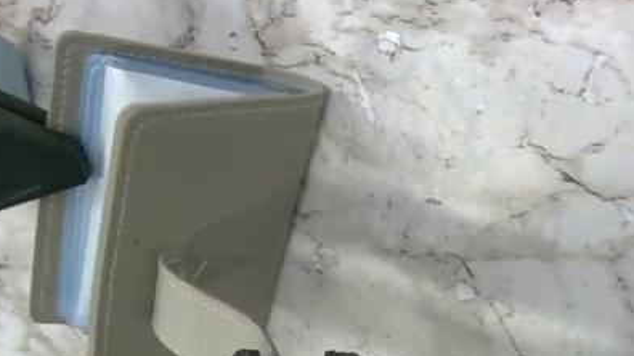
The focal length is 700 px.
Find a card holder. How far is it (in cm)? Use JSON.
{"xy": [159, 241], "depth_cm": 18.3}
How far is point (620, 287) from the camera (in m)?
0.175
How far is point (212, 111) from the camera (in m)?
0.177
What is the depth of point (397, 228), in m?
0.210
